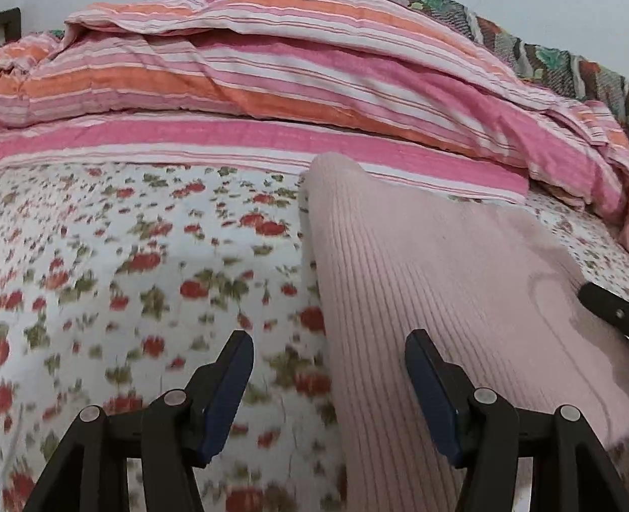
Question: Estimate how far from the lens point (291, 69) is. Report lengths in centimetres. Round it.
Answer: 33 cm.

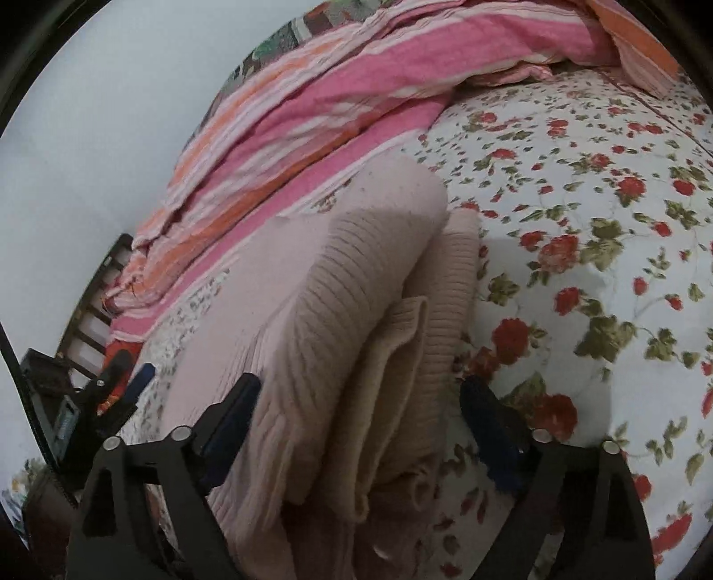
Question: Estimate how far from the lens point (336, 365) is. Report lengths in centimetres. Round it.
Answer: 9 cm.

